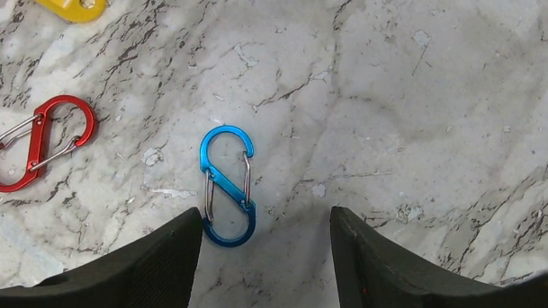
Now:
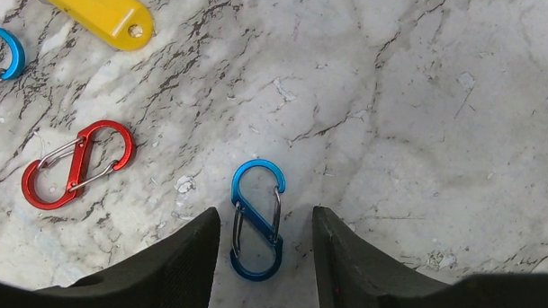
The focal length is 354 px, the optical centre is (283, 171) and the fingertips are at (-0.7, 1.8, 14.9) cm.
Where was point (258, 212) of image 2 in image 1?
[228, 179]
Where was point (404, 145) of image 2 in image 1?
[366, 103]
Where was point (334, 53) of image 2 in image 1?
[292, 17]
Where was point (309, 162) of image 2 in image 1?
[275, 125]
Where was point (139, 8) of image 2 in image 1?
out of view
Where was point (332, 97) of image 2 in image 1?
[293, 60]
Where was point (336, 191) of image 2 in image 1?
[304, 153]
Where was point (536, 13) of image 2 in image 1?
out of view
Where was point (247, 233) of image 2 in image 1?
[219, 200]
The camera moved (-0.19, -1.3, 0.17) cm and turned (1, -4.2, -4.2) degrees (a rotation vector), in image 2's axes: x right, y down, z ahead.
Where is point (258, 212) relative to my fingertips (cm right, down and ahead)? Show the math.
In image 1: (228, 179)
Lens distortion: small
Corrected for the turn = (228, 179) rotated by (-1, 4.2, 4.2) degrees = (254, 182)
Shift in y = 182 - 212 = -30 px
Pixels from centre = 182 - 171 = 11 px
Depth = (focal length × move down - pixels from centre × move ahead) / shift = (354 × (-1.3) - 11 × 0.17) / (-30) = (-460.2 - 1.87) / (-30) = -462.07 / (-30) = 15.4 cm
Right of the camera = (x - centre x) × depth / focal length = (258 - 283) × 15.4 / 354 = -1.1 cm
Down from the camera = (y - centre y) × depth / focal length = (212 - 171) × 15.4 / 354 = 1.8 cm
Offset = (right, down, depth) - fingertips = (-1.1, 1.8, 15.4) - (-0.7, 1.8, 14.9) = (-0.4, 0.0, 0.5) cm
If I closed now, would that point be between the fingertips? yes
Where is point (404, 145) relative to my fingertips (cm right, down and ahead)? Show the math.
In image 1: (366, 103)
Lens distortion: small
Corrected for the turn = (366, 103) rotated by (-1, 4.2, 4.2) degrees = (398, 115)
Shift in y = 115 - 145 = -30 px
Pixels from centre = 115 - 171 = -56 px
Depth = (focal length × move down - pixels from centre × move ahead) / shift = (354 × (-1.3) - (-56) × 0.17) / (-30) = (-460.2 - (-9.52)) / (-30) = -450.68 / (-30) = 15.0 cm
Right of the camera = (x - centre x) × depth / focal length = (404 - 283) × 15.0 / 354 = 5.1 cm
Down from the camera = (y - centre y) × depth / focal length = (145 - 171) × 15.0 / 354 = -1.1 cm
Offset = (right, down, depth) - fingertips = (5.1, -1.1, 15.0) - (-0.7, 1.8, 14.9) = (5.8, -2.9, 0.1) cm
If I closed now, would that point be between the fingertips? no
